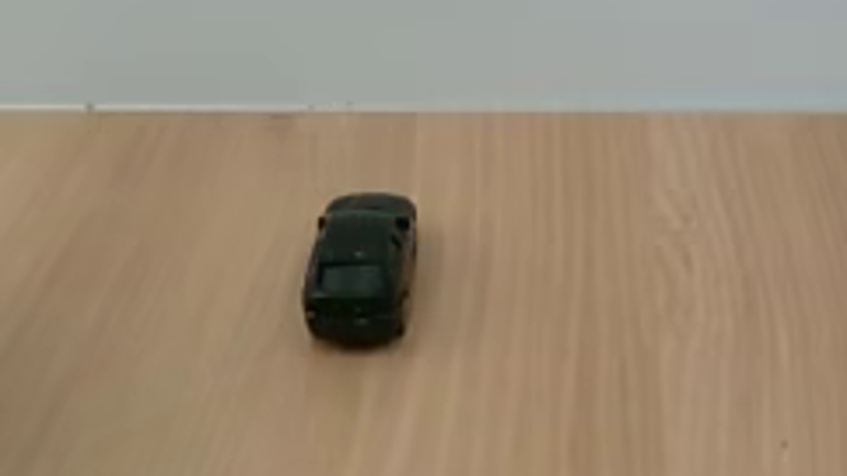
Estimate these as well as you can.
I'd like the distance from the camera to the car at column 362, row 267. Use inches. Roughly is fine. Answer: 15 inches.
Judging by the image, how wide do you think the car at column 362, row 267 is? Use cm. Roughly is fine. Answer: 3 centimetres.
